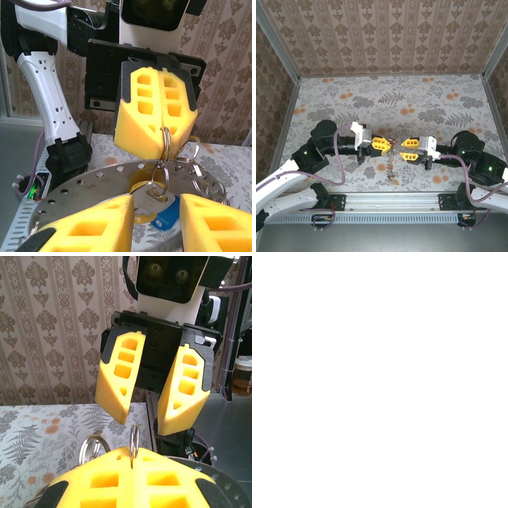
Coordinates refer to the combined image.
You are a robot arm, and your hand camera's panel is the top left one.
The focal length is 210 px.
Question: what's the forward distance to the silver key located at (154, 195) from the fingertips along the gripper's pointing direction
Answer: 0.7 inches

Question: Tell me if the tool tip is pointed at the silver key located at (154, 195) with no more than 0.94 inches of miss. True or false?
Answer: True

